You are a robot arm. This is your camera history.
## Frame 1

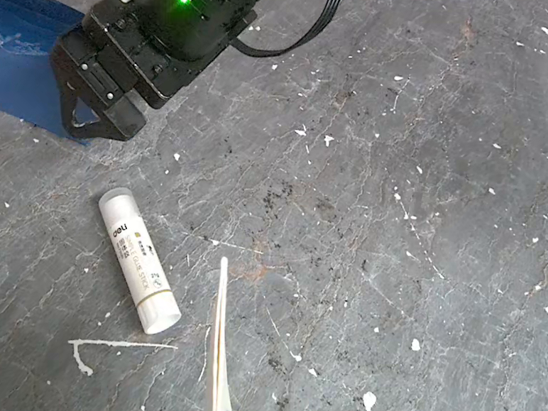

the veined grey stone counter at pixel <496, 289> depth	15.0 in.
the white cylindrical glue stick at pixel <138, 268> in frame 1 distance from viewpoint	12.0 in.
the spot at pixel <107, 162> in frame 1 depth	14.4 in.
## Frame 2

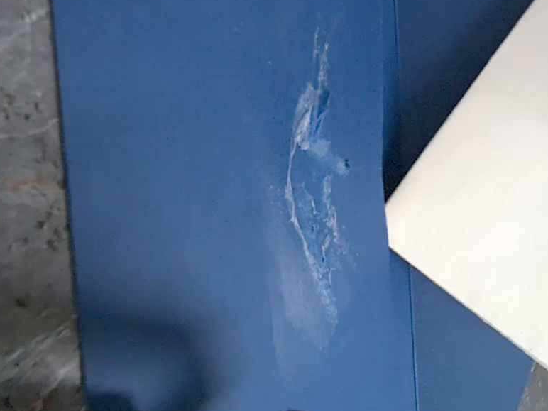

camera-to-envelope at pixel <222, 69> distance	4.2 in.
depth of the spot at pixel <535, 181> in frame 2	5.9 in.
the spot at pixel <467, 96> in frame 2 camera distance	5.8 in.
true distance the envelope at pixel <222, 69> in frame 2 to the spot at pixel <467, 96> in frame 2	3.1 in.
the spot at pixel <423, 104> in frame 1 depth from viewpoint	18.4 in.
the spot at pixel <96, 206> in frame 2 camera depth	3.5 in.
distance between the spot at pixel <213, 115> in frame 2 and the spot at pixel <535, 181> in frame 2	4.0 in.
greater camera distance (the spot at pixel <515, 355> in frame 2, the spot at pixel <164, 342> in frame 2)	The spot at pixel <515, 355> in frame 2.
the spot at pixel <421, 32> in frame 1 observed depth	20.5 in.
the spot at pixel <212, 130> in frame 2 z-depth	4.1 in.
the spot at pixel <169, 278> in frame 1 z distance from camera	13.1 in.
